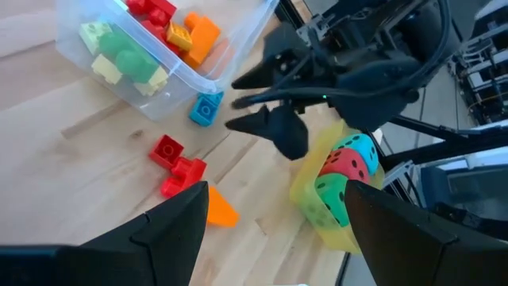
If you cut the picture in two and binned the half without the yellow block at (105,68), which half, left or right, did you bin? Right.
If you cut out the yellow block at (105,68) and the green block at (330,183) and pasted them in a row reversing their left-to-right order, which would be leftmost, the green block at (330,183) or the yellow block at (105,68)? The green block.
